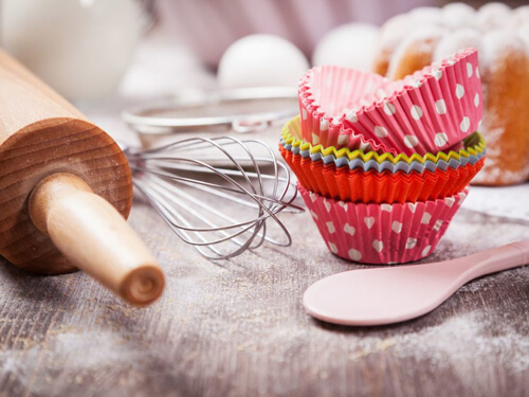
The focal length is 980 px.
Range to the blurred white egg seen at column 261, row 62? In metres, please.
0.543 m, roughly.
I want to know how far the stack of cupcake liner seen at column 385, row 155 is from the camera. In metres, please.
Close to 0.320 m.
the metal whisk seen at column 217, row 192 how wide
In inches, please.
My estimate is 1.9 in.
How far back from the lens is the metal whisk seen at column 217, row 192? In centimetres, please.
Looks like 41.9 cm.
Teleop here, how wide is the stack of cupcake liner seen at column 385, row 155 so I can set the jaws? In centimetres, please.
Maybe 6.7 cm.
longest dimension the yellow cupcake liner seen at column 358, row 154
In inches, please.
around 2.8 in
